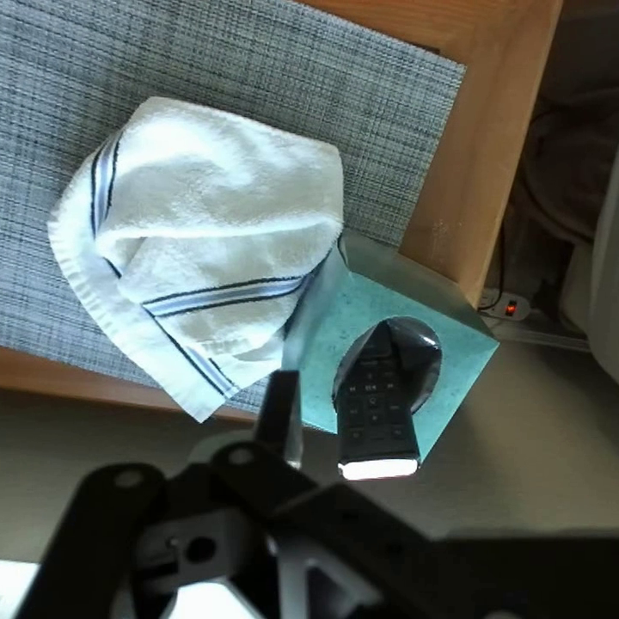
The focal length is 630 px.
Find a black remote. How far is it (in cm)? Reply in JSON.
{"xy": [376, 407], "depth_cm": 40.9}
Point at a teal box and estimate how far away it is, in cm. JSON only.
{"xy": [457, 361], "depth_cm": 41.7}
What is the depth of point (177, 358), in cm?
53.6
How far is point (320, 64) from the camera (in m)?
0.471
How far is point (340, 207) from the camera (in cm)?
47.2
